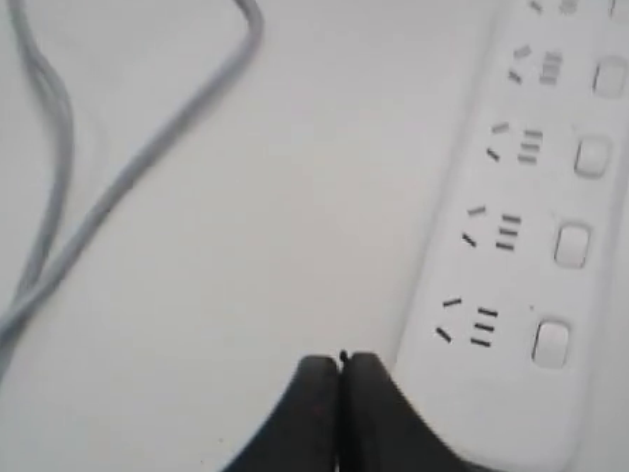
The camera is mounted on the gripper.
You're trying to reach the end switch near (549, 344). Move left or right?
right
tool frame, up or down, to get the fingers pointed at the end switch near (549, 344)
down
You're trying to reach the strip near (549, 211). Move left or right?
right
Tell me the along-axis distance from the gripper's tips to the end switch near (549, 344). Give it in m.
about 0.136 m
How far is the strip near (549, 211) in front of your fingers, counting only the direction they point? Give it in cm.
about 17.4 cm
